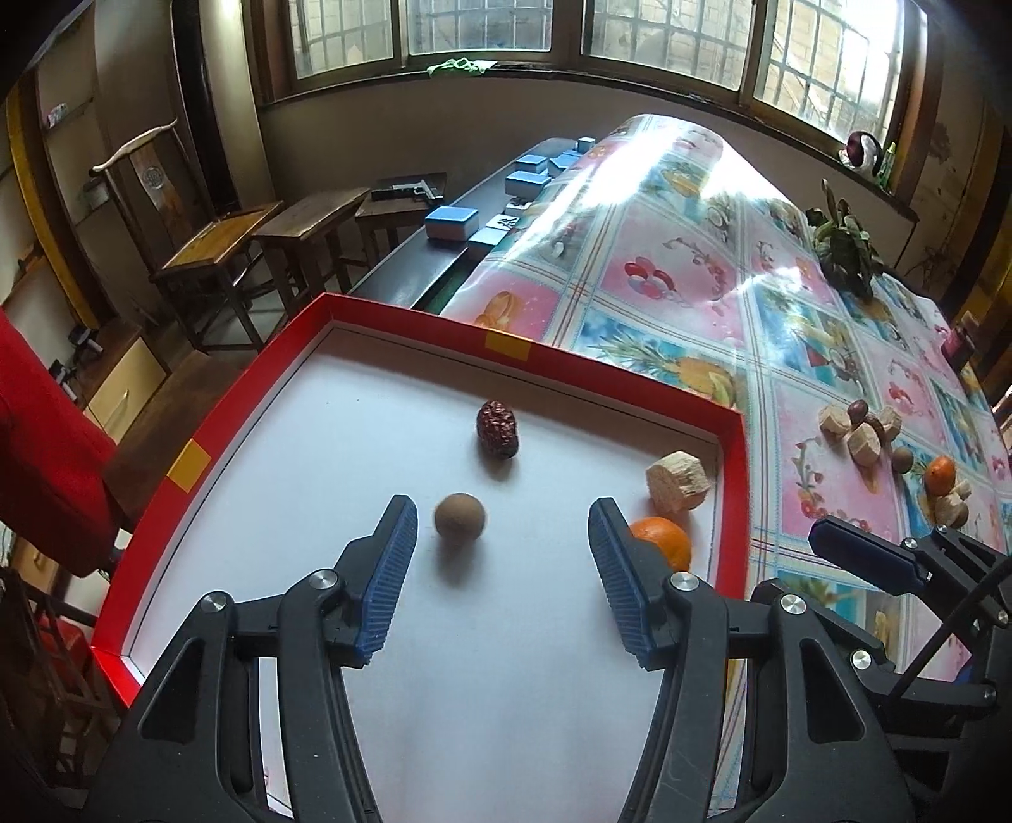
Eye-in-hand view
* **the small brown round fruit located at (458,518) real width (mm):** 21
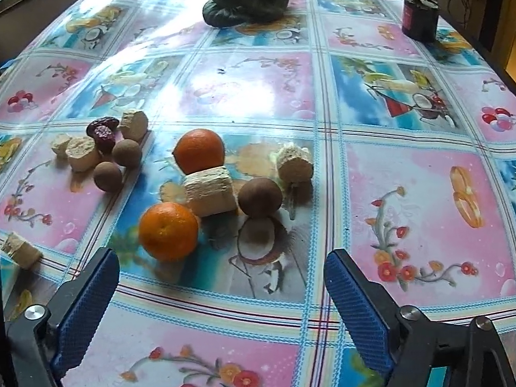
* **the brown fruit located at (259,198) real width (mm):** 26
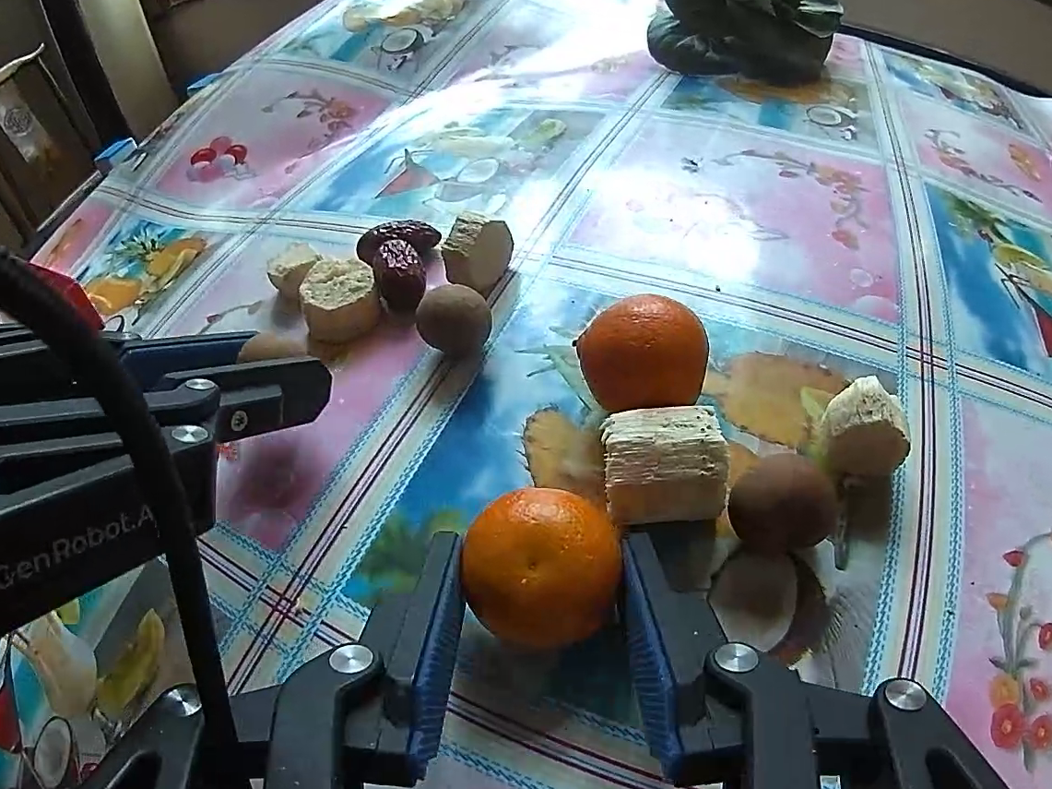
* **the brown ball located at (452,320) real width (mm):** 24
